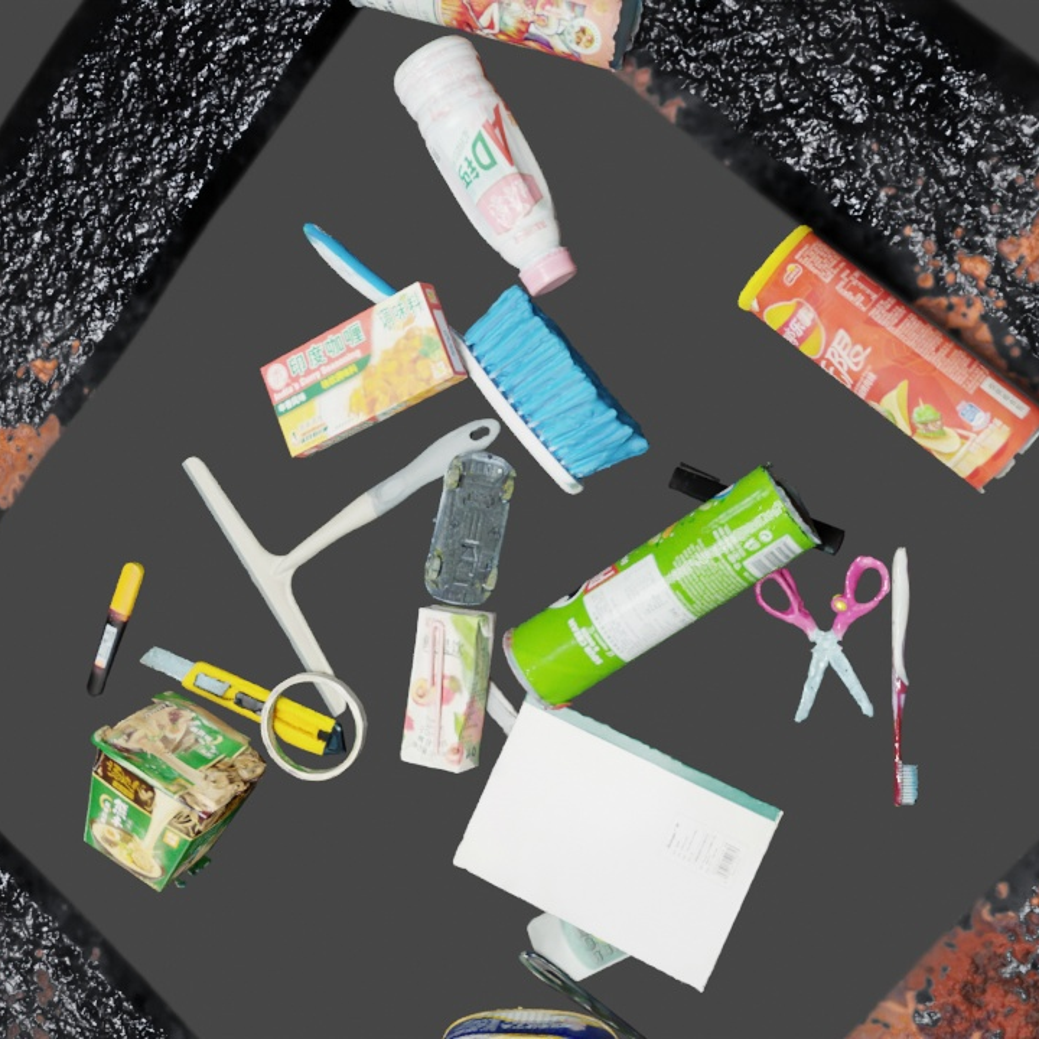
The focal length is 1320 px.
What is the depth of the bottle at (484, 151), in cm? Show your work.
Opposite edges: (420, 47), (556, 288)
Real size across the line of sight ~ 20.8 cm
Size in the image = sqrt((556 - 420)**2 + (288 - 47)**2) = 277 px
Depth = focal length * real size / size in the image = 1320 * 20.8 / 277 = 99.1 cm
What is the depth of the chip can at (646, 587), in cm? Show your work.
Opposite edges: (515, 678), (798, 499)
Real size across the line of sight ~ 24.1 cm
Size in the image = sqrt((798 - 515)**2 + (678 - 499)**2) = 335 px
Depth = focal length * real size / size in the image = 1320 * 24.1 / 335 = 95.0 cm
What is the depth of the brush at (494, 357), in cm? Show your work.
Opposite edges: (305, 224), (581, 485)
Real size across the line of sight ~ 29.1 cm
Size in the image = sqrt((581 - 305)**2 + (485 - 224)**2) = 380 px
Depth = focal length * real size / size in the image = 1320 * 29.1 / 380 = 101.1 cm
